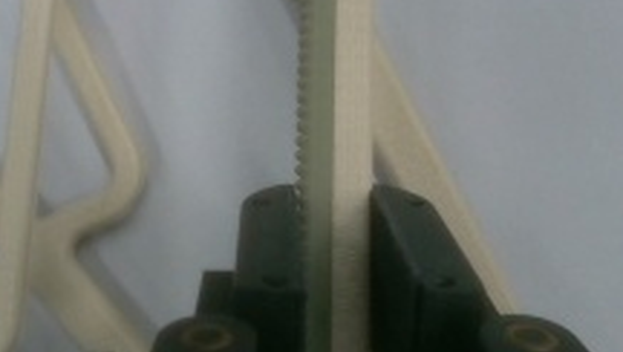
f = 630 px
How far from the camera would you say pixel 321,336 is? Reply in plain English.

Estimated at 3.4 inches.

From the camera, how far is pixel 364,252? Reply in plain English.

Estimated at 3.5 inches.

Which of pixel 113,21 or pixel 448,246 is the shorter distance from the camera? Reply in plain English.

Pixel 448,246 is closest.

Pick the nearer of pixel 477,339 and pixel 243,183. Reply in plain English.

That's pixel 477,339.

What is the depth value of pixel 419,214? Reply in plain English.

Looks like 3.5 inches.

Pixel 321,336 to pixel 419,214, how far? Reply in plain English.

Roughly 0.8 inches.

